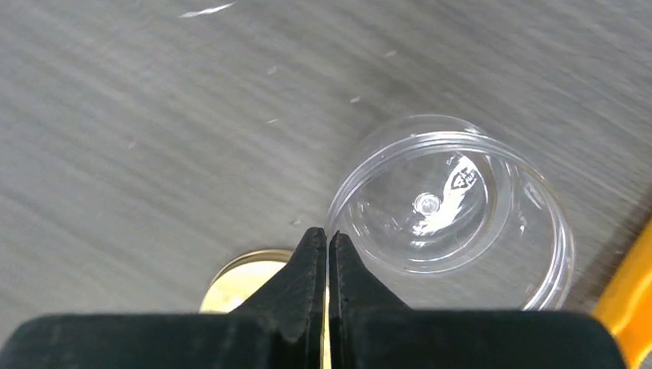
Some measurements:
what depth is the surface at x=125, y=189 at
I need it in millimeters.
Around 235 millimeters.
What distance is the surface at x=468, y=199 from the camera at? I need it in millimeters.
Around 198 millimeters.
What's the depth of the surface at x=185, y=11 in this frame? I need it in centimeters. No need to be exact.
Around 21 centimeters.
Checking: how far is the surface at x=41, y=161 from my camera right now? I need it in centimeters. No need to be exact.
Around 24 centimeters.
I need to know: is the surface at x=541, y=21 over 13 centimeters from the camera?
Yep.
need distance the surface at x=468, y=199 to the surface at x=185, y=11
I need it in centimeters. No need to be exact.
Around 16 centimeters.
